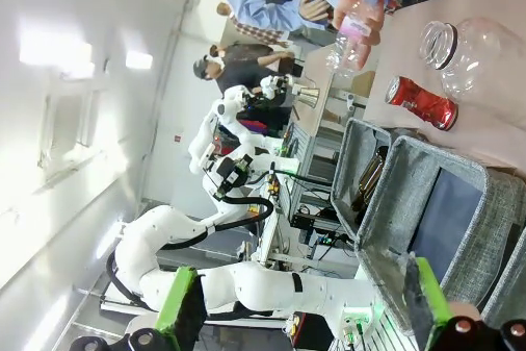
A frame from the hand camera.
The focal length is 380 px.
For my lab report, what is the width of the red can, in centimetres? ~5.1 centimetres.
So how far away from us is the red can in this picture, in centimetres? ~60.6 centimetres.
